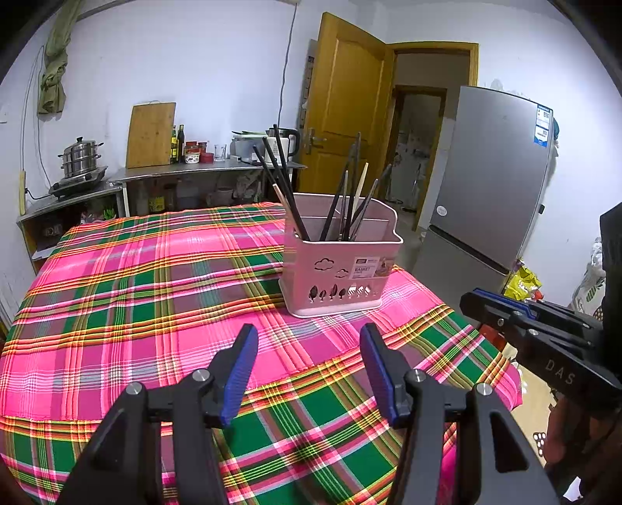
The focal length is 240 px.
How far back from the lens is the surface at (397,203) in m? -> Approximately 3.652 metres
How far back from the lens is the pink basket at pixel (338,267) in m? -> Approximately 0.290 metres
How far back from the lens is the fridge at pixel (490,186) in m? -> Approximately 0.772 metres
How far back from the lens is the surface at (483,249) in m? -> Approximately 0.866 metres
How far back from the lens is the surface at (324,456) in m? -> Approximately 0.157 metres
